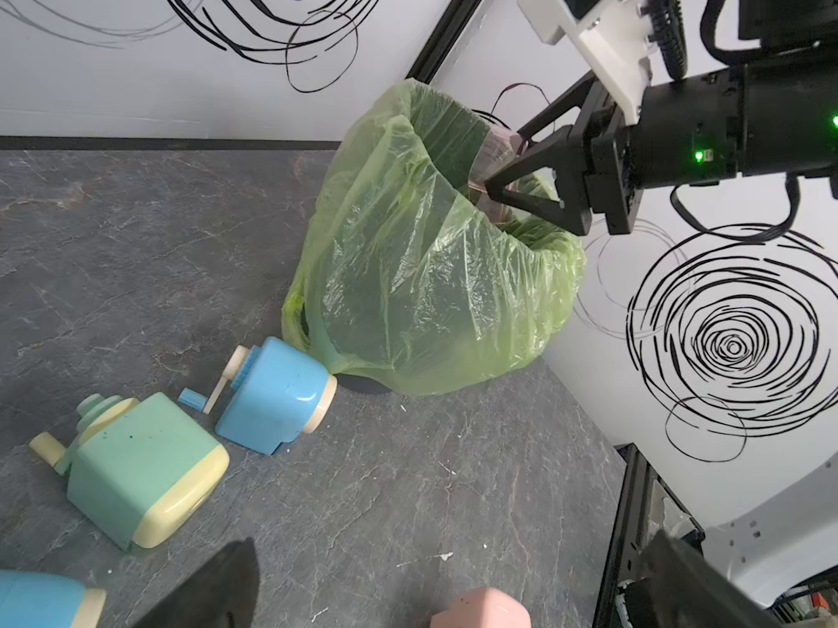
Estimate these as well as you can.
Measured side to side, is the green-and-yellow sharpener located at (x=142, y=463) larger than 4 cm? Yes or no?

Yes.

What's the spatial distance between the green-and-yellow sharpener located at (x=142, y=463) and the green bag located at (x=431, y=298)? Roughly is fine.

~19 cm.

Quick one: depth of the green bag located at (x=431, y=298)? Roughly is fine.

~29 cm.

